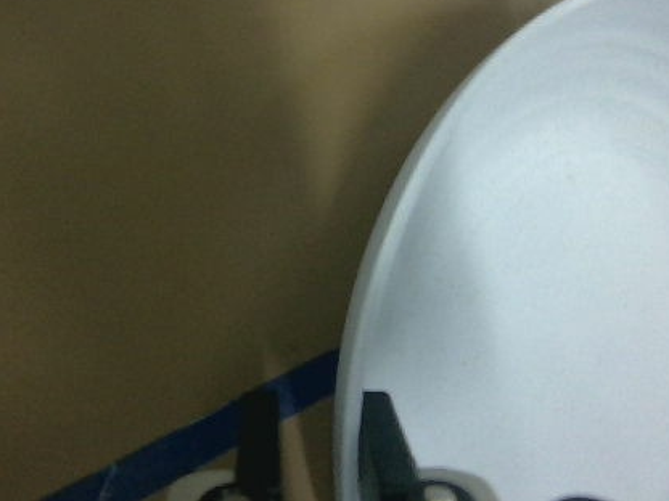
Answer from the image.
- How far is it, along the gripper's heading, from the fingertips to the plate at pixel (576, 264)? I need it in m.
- 0.048 metres
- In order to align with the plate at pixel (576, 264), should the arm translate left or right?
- right
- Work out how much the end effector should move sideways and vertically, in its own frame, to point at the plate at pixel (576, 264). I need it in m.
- 0.074 metres right, 0.027 metres up
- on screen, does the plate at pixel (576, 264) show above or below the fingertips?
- above
